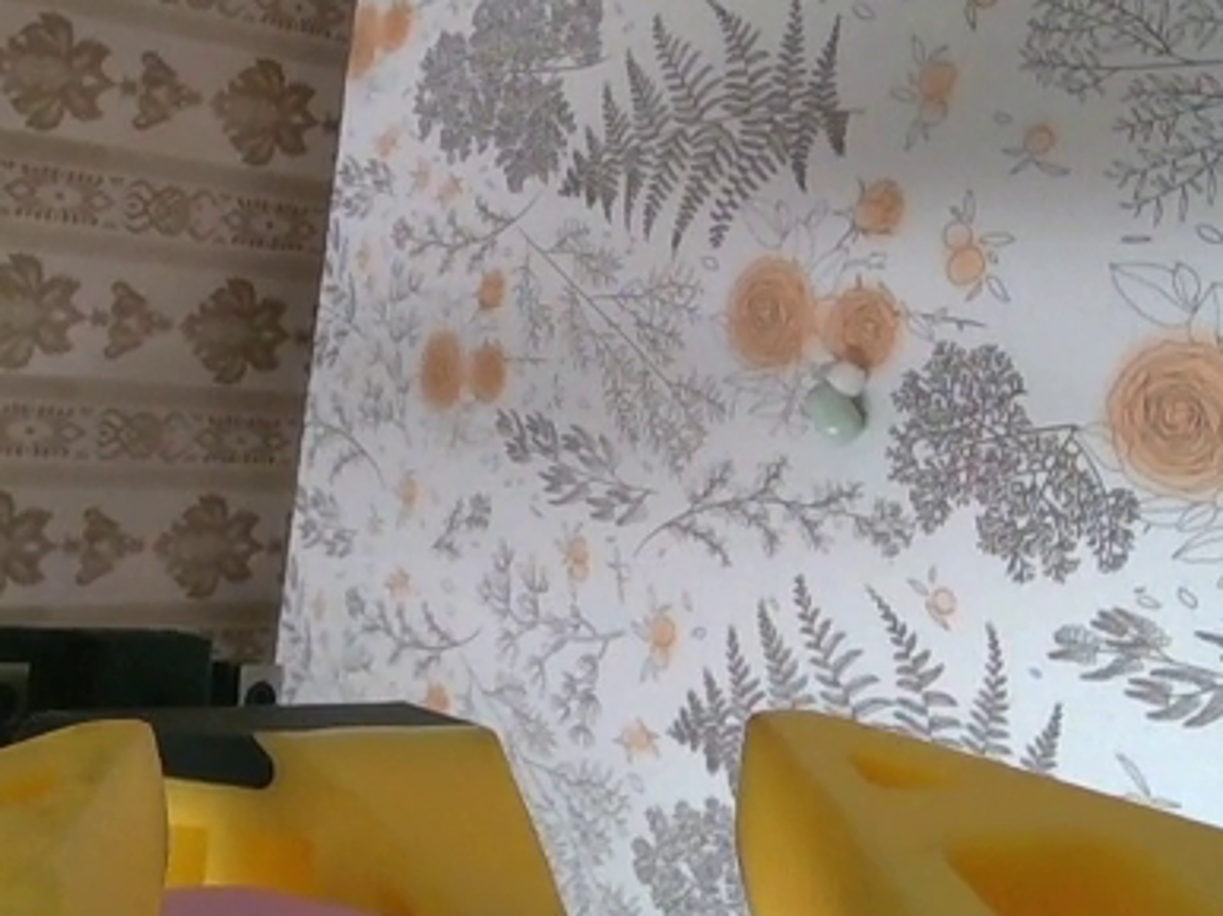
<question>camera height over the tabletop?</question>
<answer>Approximately 33.7 cm.</answer>
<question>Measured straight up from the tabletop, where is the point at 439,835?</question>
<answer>Approximately 26.1 cm.</answer>
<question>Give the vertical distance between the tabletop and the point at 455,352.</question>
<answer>Approximately 0.0 cm.</answer>
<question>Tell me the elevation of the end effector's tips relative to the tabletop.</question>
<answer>Approximately 28.3 cm.</answer>
